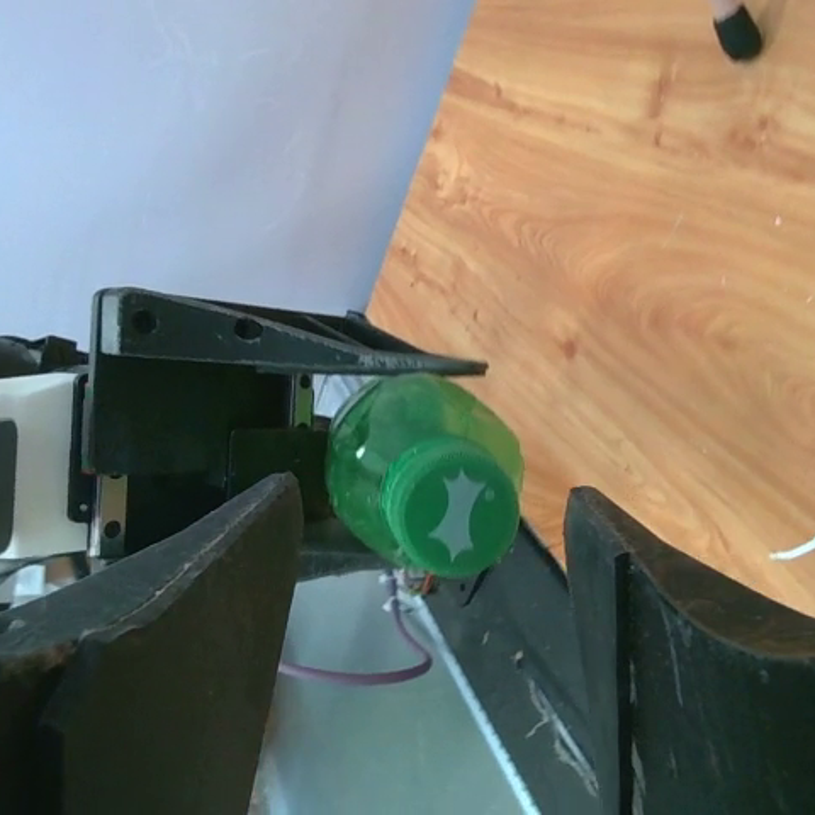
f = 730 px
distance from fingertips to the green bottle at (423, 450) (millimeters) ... 23
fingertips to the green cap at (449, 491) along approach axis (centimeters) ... 0.9
